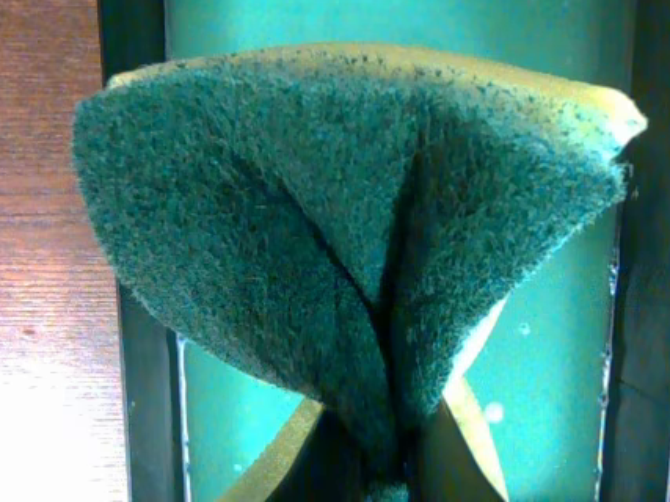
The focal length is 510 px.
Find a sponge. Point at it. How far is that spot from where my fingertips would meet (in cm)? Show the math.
Where the fingertips would meet: at (385, 400), depth ≈ 9.5 cm
Sponge: at (335, 187), depth ≈ 6.7 cm
Ahead = object depth - fingertip depth = 6.7 - 9.5 = -2.8 cm
Right of the fingertips ≈ -0.6 cm
Down from the fingertips ≈ -3.8 cm
Distance = √(ahead² + right² + down²) = √((-2.8)² + (-0.6)² + (-3.8)²) = 4.8 cm
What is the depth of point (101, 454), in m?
0.204
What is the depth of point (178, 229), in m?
0.069
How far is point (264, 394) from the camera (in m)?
0.202
